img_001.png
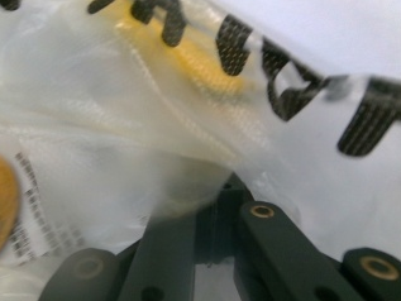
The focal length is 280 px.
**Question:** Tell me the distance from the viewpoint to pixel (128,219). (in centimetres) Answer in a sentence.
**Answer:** From where the picture was taken, pixel (128,219) is about 10.3 centimeters away.

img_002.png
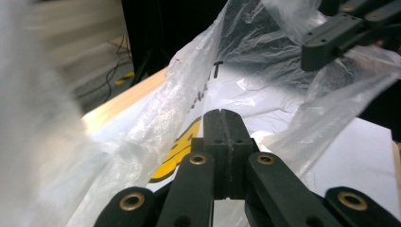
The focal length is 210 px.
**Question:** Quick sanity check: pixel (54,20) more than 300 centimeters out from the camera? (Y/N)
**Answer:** N.

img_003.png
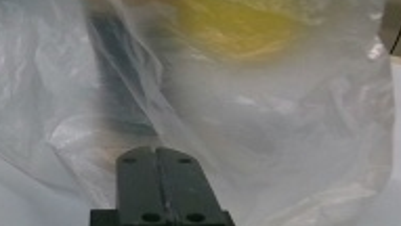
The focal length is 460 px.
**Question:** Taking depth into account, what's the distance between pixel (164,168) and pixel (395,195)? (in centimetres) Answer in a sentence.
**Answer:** In the real scene, pixel (164,168) and pixel (395,195) are separated by 23.6 centimeters, point to point.

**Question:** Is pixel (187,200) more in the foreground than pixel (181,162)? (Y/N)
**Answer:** Y.

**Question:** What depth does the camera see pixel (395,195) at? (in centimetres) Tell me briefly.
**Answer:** Pixel (395,195) lies at roughly 30.4 centimeters from the camera.

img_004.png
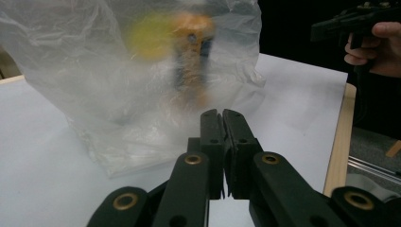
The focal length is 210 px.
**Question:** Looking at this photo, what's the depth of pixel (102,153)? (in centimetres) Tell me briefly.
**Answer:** The depth at pixel (102,153) is 22.8 centimeters.

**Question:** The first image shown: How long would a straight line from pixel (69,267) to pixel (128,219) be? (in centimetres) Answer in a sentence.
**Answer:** The actual distance between pixel (69,267) and pixel (128,219) is close to 5.0 centimeters.

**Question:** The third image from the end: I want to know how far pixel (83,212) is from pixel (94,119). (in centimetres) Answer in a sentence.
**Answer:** In the real scene, pixel (83,212) and pixel (94,119) are separated by 19.4 centimeters, point to point.

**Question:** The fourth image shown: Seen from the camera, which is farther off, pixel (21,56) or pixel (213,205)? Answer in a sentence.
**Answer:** Depth comparison of pixel (21,56) and pixel (213,205): the farther is pixel (213,205).

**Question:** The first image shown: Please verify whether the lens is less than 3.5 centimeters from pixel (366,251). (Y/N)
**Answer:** N.

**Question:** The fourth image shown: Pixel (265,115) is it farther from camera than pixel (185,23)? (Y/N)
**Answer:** Y.

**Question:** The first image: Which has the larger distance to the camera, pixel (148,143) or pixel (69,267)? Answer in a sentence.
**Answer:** Looking at pixel (148,143) and pixel (69,267), the one further back is pixel (148,143).

